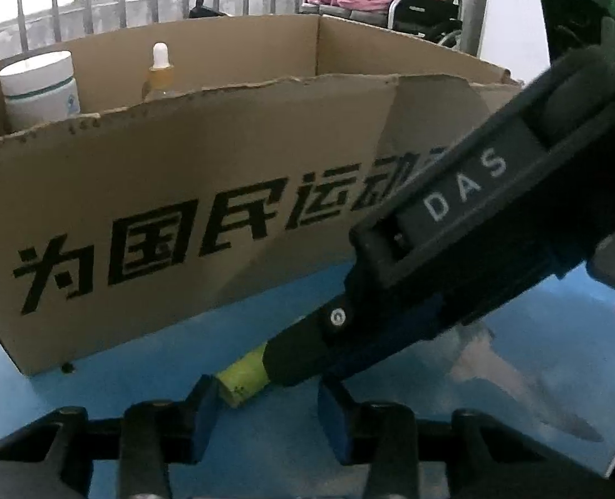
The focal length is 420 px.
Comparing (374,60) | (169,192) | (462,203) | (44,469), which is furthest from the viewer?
(374,60)

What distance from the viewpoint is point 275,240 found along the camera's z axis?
195 mm

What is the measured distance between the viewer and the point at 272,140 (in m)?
0.156

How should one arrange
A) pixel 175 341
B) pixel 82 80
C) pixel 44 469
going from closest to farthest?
pixel 44 469
pixel 175 341
pixel 82 80

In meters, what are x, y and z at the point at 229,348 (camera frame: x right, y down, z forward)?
(-0.036, 0.046, 0.188)

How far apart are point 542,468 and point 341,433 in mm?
53

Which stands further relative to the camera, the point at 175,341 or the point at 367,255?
the point at 175,341

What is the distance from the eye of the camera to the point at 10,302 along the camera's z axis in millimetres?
132

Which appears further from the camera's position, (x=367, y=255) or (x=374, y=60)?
(x=374, y=60)

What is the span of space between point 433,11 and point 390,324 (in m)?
1.621

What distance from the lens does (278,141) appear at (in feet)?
0.520

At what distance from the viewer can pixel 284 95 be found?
0.146 m

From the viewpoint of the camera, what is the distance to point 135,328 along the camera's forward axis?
0.592 feet

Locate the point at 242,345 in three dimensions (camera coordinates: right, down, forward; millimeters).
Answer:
(-31, 45, 191)

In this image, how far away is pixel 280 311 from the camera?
0.688 ft

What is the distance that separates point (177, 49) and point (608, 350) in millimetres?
397

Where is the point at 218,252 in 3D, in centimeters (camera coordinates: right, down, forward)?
(-3.9, 0.1, 17.9)

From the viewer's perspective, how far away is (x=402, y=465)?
2.77 inches

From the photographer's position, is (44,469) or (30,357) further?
(30,357)

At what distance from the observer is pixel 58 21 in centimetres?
138.7

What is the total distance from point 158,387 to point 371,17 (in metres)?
1.473

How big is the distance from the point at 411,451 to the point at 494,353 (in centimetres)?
14.6

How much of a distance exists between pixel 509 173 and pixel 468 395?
132 mm
